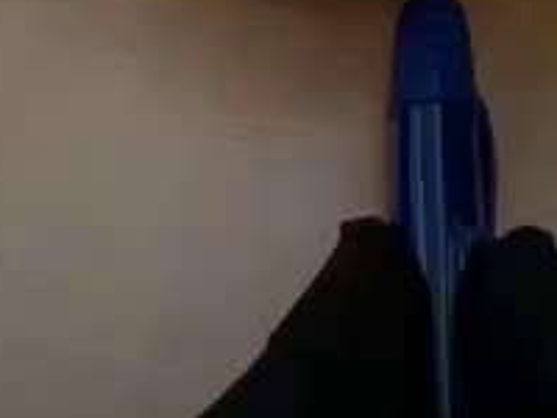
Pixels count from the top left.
- Say the depth of pixel (132, 165).
Options: 8.8in | 4.0in
- 4.0in
- From this vantage point, how far off is pixel (421, 224)?
Options: 0.9in | 0.5in | 3.6in | 1.9in
- 3.6in
- distance from camera to pixel (469, 238)?
Options: 3.6in | 5.7in
- 3.6in
- If you stretched a string from pixel (151, 227) straight to pixel (552, 324), how long would it be?
Options: 3.7in | 8.1in | 1.7in | 0.8in
- 1.7in
- Quick one: pixel (151, 227) or pixel (552, 324), which is farther out from the camera?
Options: pixel (552, 324) | pixel (151, 227)
- pixel (151, 227)
